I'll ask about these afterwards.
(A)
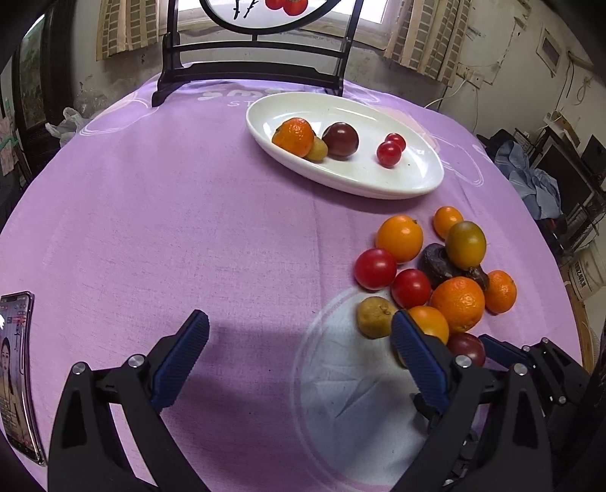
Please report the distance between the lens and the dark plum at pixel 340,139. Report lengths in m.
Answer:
0.225 meters.
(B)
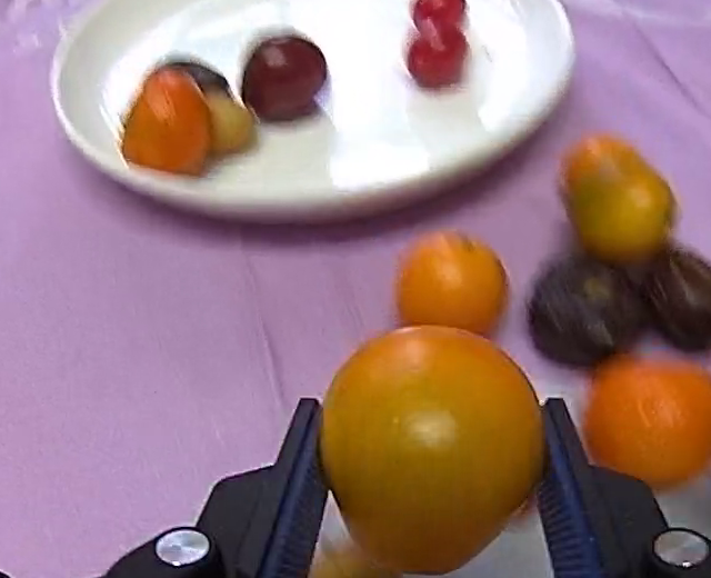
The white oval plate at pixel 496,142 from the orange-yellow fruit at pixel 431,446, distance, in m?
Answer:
About 0.174 meters.
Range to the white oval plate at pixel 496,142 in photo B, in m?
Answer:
Roughly 0.249 meters.
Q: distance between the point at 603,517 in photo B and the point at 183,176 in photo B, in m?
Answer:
Looks like 0.227 meters.
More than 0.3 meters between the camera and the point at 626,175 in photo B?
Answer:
No
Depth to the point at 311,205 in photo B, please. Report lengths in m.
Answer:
About 0.244 meters from the camera.
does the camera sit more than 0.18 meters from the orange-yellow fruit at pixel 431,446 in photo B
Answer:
No
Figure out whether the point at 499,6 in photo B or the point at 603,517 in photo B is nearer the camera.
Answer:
It looks like the point at 603,517 in photo B is nearer.
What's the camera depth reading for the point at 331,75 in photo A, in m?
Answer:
The point at 331,75 in photo A sits about 0.354 meters away.
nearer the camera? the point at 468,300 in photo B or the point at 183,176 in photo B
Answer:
The point at 468,300 in photo B is nearer.
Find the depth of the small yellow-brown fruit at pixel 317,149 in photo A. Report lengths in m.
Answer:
Roughly 0.219 meters.
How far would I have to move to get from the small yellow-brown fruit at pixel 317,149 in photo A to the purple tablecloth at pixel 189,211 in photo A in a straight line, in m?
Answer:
About 0.136 meters apart.
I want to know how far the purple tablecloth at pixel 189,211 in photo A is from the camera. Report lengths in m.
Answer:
That's 0.177 meters.
